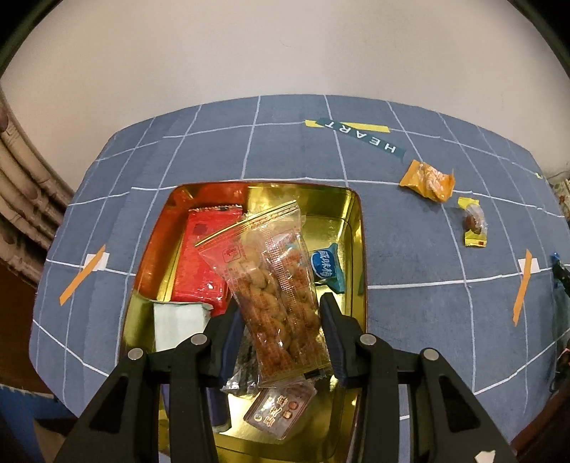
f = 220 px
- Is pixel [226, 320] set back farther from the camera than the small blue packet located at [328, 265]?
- No
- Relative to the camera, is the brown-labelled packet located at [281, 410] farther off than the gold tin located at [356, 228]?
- No
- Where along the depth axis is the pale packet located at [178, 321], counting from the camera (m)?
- 0.157 meters
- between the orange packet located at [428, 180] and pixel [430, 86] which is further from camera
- Pixel [430, 86]
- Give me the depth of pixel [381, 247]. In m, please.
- 0.202 meters
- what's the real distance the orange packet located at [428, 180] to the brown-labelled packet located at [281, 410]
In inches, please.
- 10.6 inches
